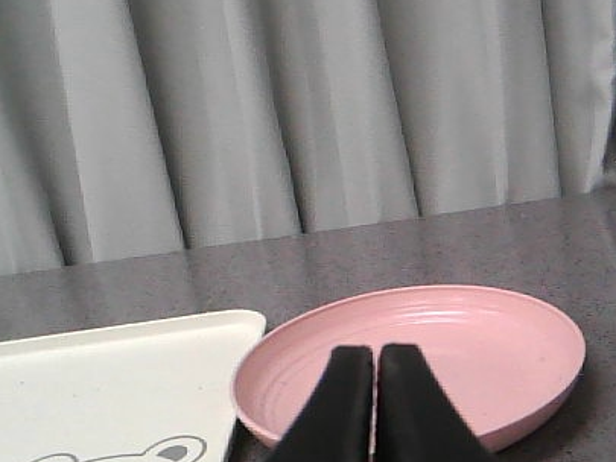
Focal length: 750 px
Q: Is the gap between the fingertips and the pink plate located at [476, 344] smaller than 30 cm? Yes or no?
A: No
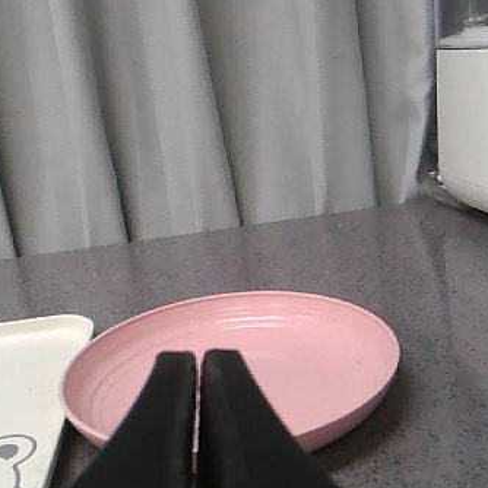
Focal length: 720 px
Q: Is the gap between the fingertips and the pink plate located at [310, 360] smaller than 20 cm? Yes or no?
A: No
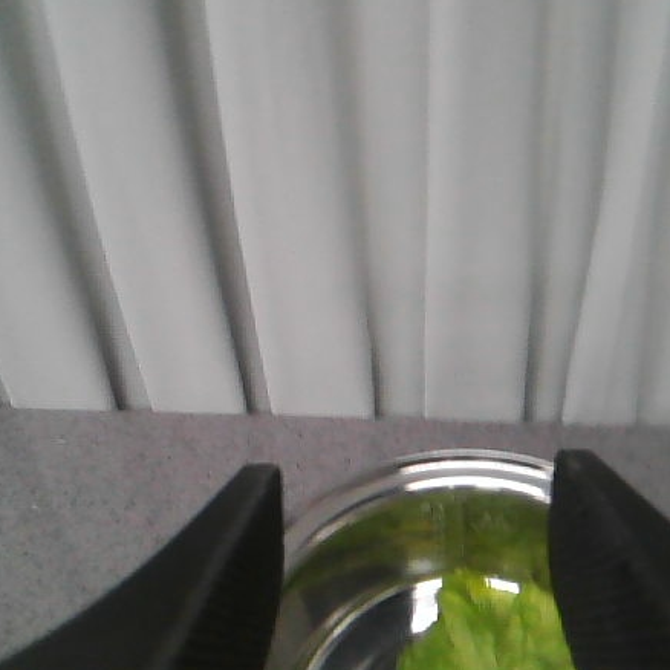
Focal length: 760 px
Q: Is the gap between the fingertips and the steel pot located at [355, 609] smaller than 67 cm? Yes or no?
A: Yes
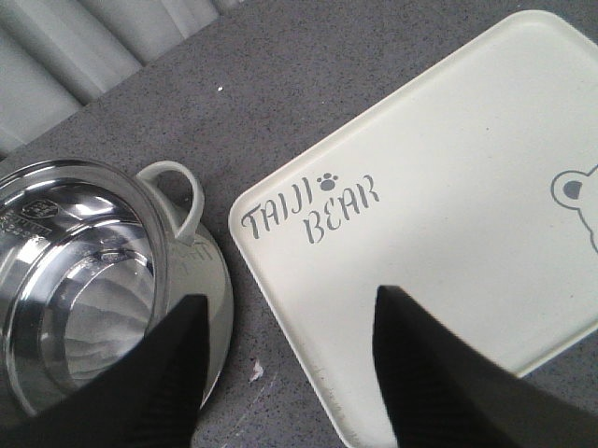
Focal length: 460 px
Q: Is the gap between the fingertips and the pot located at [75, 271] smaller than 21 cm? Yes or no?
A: No
